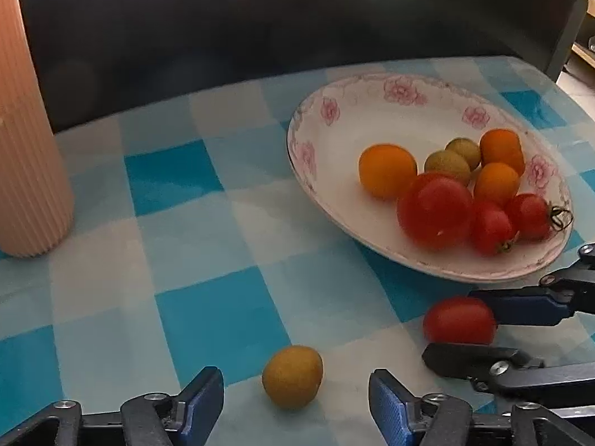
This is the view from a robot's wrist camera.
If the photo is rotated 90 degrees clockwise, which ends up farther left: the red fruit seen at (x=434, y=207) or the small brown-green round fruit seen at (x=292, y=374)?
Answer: The small brown-green round fruit.
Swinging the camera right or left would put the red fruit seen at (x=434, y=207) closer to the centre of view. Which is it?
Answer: Right.
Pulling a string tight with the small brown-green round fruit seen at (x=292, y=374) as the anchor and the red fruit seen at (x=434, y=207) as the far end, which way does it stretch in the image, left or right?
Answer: Right.
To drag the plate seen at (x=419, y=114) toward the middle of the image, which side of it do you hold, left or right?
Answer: Left.
